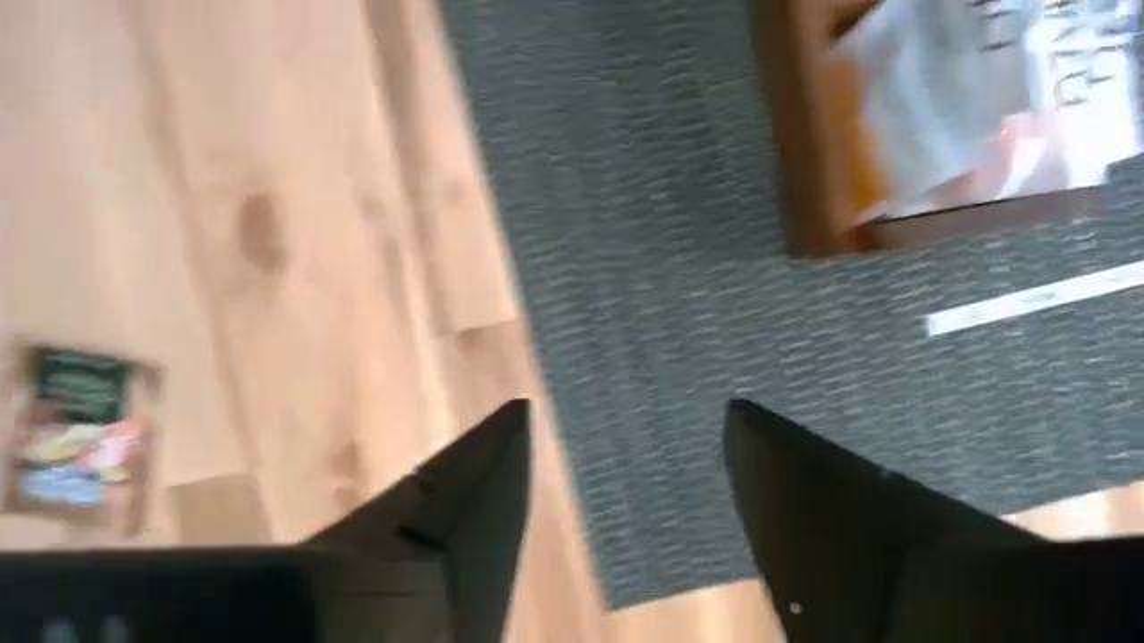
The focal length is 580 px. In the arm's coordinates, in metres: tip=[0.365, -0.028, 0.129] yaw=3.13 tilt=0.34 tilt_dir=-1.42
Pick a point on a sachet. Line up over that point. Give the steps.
Sachet: pixel (79, 438)
Where the gripper would land: (624, 359)
Offset right in the picture: about -0.235 m
Offset up in the picture: about -0.035 m
Picture right, in the arm's axes = (cos(yaw), sin(yaw)) = (cos(3.13), sin(3.13)) = (-1.000, 0.012)
Picture up, in the arm's axes = (-sin(yaw), cos(yaw)) = (-0.012, -1.000)
Move = offset right * picture right + offset up * picture up = -0.235 * (-1.000, 0.012) + (-0.035) * (-0.012, -1.000) = (0.235, 0.032) m
Goal = tip + move = (0.365, -0.028) + (0.235, 0.032) = (0.600, 0.004) m
Length of the move = sqrt(0.235^2 + 0.032^2) = 0.237 m
Lined up to begin with (within 0.02 m)? 0.237 >= 0.02, so no
